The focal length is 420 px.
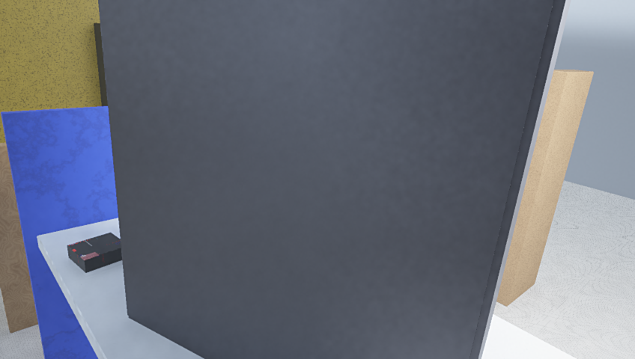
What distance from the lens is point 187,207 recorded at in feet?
1.751

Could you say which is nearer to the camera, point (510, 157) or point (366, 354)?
point (510, 157)

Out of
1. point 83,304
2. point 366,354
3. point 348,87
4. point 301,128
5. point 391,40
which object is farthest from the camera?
point 83,304

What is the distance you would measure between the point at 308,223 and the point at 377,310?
11.4cm

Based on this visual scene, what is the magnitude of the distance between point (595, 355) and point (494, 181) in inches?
83.12

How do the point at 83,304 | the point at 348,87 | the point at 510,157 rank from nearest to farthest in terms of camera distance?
the point at 510,157 < the point at 348,87 < the point at 83,304

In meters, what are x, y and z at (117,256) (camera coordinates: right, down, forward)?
(-0.386, 0.150, 0.816)

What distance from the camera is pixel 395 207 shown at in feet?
1.287

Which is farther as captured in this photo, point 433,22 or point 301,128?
point 301,128

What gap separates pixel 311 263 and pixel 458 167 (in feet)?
0.631

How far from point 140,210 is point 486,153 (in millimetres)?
456

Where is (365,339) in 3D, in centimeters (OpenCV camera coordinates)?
(5.1, 17.1, 44.9)

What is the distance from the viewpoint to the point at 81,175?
103.9 cm

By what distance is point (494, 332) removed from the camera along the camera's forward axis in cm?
69.8

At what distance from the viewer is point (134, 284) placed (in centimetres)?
63.7

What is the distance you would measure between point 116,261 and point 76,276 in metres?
0.073

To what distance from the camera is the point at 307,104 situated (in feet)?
1.346

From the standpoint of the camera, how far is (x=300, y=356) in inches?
19.81

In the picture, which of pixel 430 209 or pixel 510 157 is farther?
pixel 430 209

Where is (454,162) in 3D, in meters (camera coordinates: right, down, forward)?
(0.115, -0.014, 0.355)

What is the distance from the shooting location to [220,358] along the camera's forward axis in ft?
1.903

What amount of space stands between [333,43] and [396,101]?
0.079 m

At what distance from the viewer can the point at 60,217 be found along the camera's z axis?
40.74 inches
